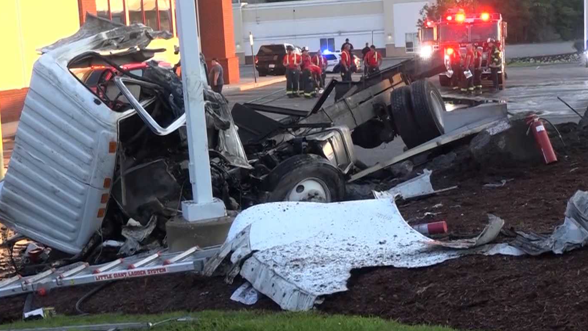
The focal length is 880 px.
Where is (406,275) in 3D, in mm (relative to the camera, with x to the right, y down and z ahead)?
(696, 683, 5437)

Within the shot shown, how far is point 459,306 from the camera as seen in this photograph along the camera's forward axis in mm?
4835

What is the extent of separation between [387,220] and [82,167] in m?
2.92

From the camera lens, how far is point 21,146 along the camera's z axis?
8.10 meters

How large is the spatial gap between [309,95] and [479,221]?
23.3 metres

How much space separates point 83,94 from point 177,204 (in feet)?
4.70

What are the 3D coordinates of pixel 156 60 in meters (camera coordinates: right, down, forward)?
(-1.53, -1.17, 9.79)

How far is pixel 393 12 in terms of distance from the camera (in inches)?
2479

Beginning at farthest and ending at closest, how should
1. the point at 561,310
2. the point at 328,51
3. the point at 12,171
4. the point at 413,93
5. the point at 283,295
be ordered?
the point at 328,51 → the point at 413,93 → the point at 12,171 → the point at 283,295 → the point at 561,310

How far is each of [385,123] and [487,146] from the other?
101 inches

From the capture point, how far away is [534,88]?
2828 centimetres

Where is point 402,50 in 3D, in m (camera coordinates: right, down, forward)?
(7.76, -8.21, 62.66)

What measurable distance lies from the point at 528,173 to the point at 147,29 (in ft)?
14.3

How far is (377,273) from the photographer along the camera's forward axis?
5552 millimetres

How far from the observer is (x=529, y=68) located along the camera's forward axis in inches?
1738

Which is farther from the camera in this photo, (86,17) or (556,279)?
(86,17)

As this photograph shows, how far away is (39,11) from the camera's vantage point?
1045 inches

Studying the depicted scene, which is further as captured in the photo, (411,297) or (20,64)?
(20,64)

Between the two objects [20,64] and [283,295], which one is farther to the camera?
[20,64]

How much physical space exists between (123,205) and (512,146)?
4.42 meters

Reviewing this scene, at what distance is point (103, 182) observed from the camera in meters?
7.82

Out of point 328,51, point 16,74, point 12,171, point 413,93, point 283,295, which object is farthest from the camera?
point 328,51

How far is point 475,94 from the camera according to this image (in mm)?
28016
